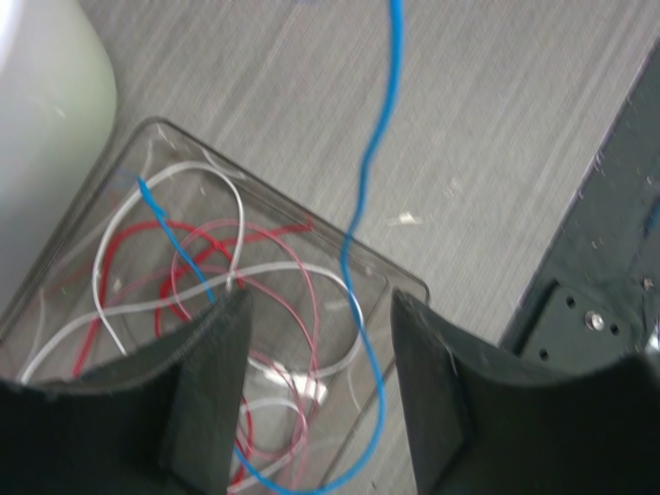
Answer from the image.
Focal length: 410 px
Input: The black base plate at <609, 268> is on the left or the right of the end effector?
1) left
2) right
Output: 2
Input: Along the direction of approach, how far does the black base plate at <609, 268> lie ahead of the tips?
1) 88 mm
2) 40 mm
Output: 1
